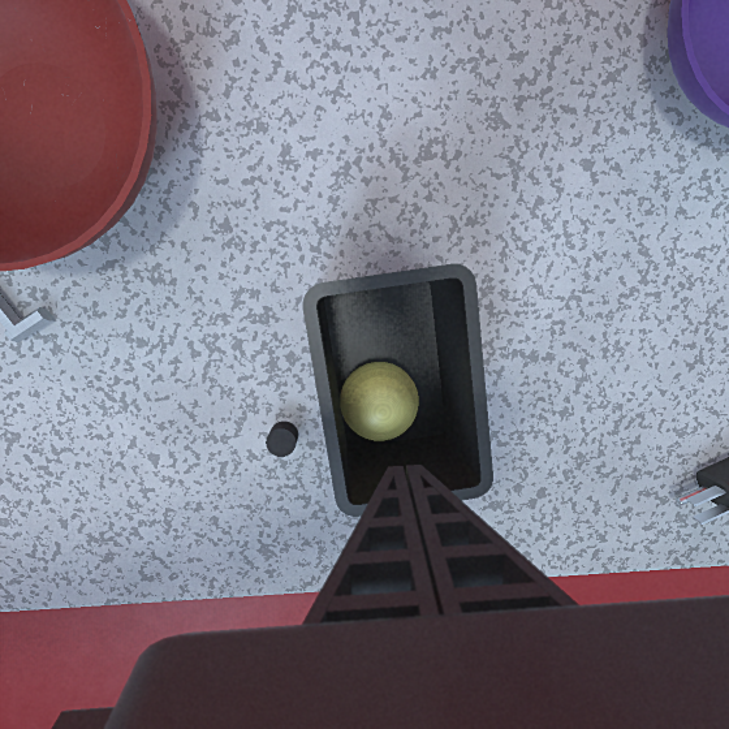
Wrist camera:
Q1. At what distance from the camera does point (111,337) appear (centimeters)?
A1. 22.2 cm

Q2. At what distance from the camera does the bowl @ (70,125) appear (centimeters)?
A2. 19.8 cm

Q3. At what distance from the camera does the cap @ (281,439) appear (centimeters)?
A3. 22.3 cm

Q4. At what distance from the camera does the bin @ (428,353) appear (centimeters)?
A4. 22.8 cm

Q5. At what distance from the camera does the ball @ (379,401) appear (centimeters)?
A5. 19.1 cm

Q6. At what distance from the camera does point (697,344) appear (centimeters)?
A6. 23.8 cm

